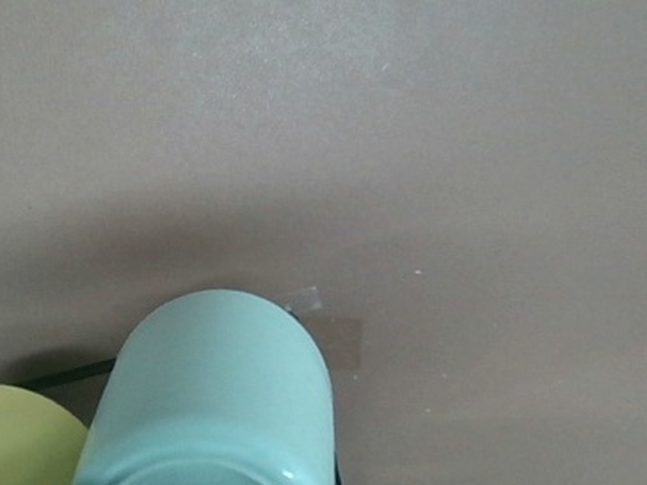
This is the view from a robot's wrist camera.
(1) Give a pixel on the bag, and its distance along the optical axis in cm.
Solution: I can't see the bag here.
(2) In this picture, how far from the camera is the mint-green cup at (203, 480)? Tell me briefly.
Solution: About 13.1 centimetres.
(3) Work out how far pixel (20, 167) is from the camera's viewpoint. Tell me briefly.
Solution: Somewhere near 26.5 centimetres.
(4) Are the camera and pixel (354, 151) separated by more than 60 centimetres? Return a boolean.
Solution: False
